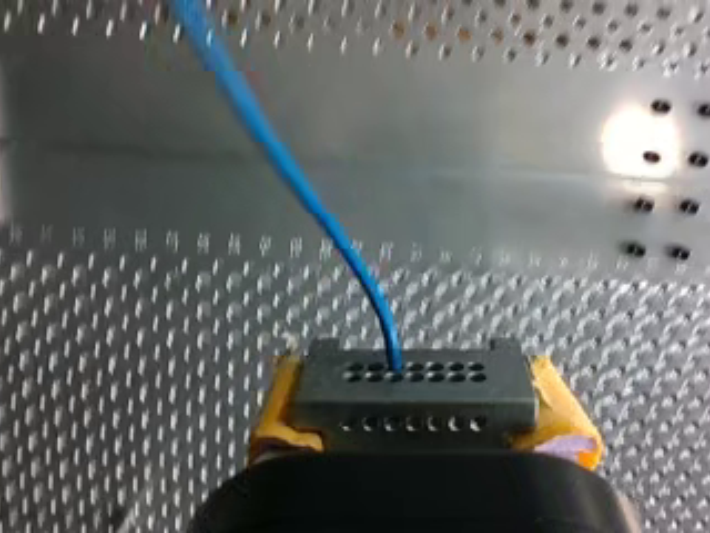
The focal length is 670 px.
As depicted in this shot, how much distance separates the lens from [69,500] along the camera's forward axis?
0.498 metres

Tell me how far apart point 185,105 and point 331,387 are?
34.4 centimetres

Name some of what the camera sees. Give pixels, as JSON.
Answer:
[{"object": "blue cable", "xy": [298, 189]}]

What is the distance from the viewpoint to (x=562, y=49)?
1.330 ft

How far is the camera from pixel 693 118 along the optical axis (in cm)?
41.2

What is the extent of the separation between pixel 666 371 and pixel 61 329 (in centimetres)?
41.8

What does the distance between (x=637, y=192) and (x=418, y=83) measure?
0.521 ft

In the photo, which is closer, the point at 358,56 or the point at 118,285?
the point at 358,56

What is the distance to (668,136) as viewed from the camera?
0.416 meters

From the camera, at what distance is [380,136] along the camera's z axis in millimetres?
424

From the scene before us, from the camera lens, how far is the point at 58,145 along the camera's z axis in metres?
0.435

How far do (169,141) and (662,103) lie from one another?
1.015 ft

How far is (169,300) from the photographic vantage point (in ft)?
1.502

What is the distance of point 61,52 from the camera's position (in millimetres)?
421

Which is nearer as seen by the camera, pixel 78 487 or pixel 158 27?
pixel 158 27

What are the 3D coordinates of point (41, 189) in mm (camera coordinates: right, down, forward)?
(-198, -48, 442)

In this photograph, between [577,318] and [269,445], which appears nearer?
[269,445]

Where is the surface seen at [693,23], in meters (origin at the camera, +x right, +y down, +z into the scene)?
(0.205, -0.148, 0.398)
